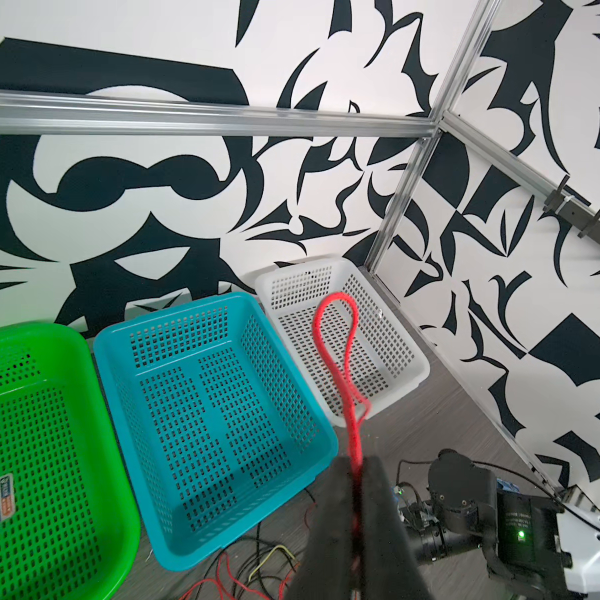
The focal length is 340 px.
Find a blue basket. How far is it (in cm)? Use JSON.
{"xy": [226, 434], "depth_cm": 58.2}
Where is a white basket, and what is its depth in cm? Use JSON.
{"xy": [389, 363], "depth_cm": 77.2}
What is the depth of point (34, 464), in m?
0.47
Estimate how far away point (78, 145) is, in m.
0.42
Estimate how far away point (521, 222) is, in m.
0.71
